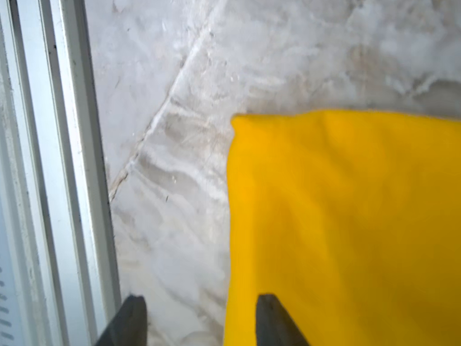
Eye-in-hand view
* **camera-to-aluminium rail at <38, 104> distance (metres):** 0.206
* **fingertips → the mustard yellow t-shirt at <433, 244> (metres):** 0.091
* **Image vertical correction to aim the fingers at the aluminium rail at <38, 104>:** up
